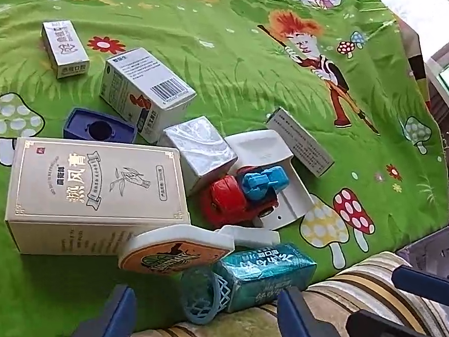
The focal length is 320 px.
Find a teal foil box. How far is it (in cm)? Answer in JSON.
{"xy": [254, 276], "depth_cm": 18.5}
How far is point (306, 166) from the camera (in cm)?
30.5
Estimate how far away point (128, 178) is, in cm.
16.4
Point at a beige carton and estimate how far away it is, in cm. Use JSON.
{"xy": [78, 198], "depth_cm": 14.7}
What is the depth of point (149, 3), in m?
0.36
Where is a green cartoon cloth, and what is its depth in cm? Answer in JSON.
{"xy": [229, 20], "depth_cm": 40.3}
